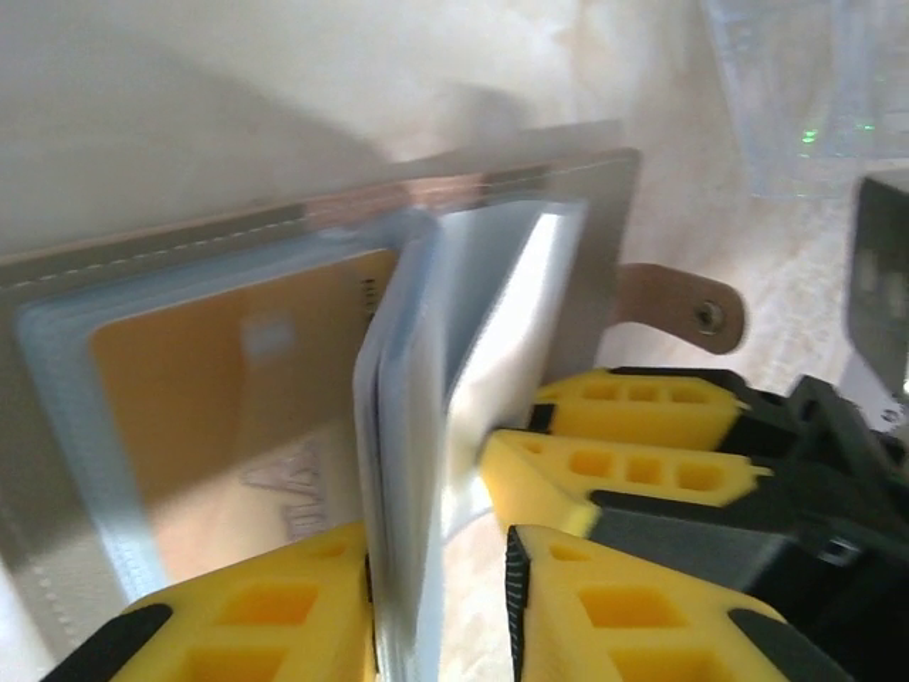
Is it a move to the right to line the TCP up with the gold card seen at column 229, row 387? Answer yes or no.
No
